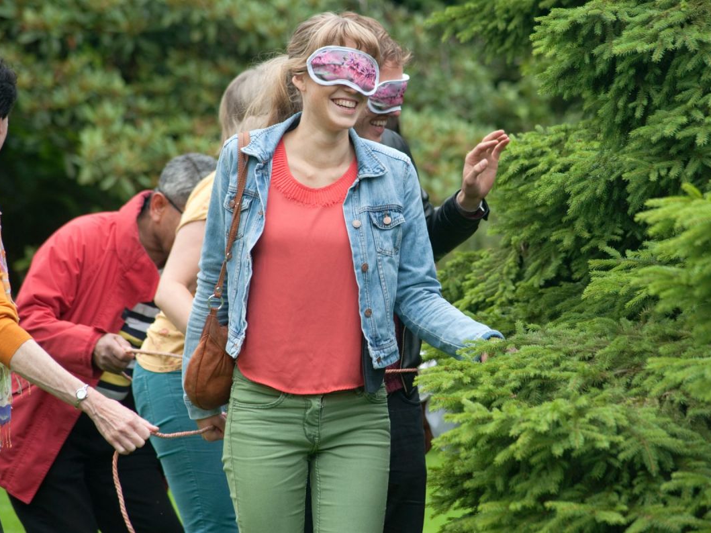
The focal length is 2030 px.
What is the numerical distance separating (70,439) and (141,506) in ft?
1.58

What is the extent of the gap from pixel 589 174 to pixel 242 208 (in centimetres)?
150

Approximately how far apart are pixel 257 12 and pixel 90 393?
12.9 meters

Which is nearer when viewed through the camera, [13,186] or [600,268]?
[600,268]

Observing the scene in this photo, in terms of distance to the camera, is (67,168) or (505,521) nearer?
(505,521)

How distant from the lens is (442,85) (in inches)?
876

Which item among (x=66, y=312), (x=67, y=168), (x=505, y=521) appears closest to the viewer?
(x=505, y=521)

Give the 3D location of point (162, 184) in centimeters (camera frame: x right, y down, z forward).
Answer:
(-83, -35, 874)

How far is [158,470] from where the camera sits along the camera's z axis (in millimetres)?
8996

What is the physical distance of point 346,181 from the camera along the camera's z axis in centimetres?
606

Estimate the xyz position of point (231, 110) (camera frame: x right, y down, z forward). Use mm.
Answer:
(-486, -615, 8006)

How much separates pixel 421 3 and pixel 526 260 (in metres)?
16.1

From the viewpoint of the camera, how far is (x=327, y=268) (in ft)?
19.2

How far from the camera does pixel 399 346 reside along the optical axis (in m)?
7.10

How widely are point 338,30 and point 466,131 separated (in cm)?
1389

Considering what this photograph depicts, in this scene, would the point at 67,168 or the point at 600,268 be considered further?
the point at 67,168

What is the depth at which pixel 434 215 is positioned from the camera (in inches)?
303

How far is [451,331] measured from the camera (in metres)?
5.97

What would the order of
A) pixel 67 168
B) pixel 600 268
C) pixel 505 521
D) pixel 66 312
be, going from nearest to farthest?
pixel 505 521
pixel 600 268
pixel 66 312
pixel 67 168

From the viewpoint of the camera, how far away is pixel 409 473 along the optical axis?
7088 mm

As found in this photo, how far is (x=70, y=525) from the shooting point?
8.26m

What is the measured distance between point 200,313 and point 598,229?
152 centimetres

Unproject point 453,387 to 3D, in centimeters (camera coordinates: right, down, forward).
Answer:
(28, 34, 572)
